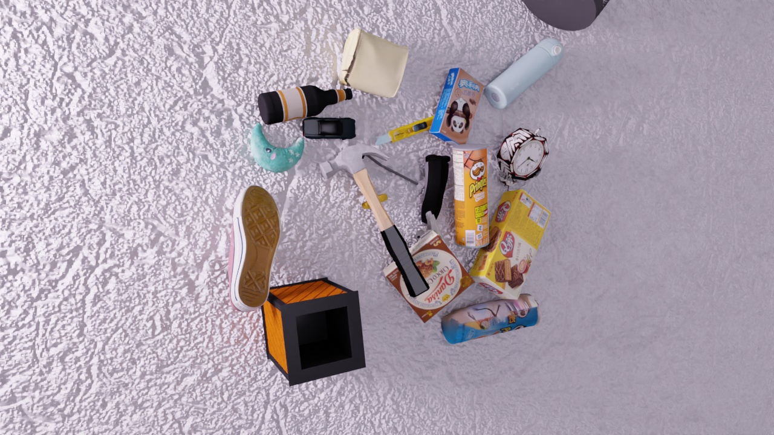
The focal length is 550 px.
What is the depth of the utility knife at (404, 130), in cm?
118.8
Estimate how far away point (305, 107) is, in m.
1.04
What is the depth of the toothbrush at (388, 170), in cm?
116.7
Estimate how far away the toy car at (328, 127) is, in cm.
110.0
